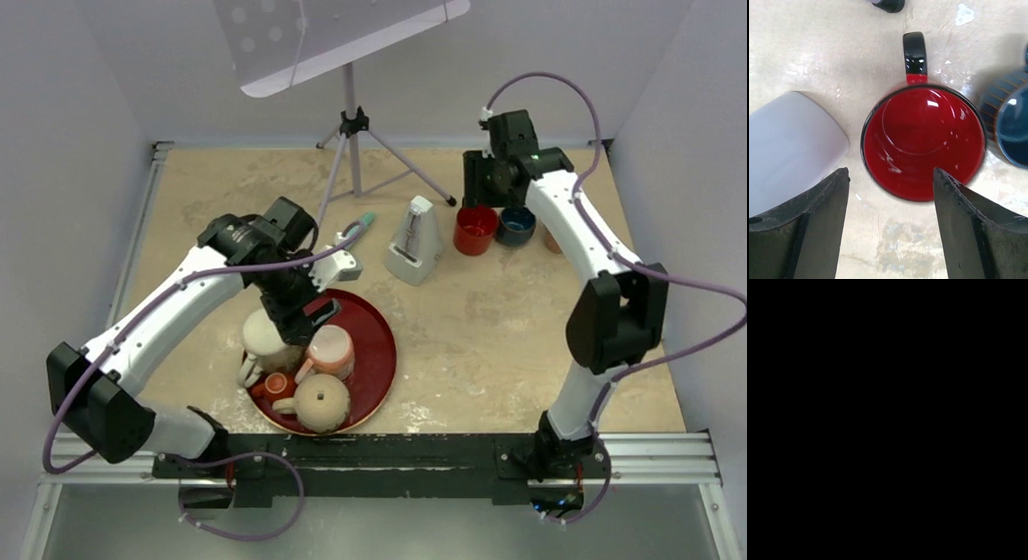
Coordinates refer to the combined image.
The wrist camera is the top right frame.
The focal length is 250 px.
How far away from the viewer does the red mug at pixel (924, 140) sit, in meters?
around 0.255 meters
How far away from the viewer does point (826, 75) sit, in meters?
around 0.248 meters
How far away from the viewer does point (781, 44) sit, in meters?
around 0.242 meters
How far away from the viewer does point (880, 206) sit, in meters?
around 0.291 meters
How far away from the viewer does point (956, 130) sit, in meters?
around 0.230 meters
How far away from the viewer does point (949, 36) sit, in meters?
around 0.230 meters
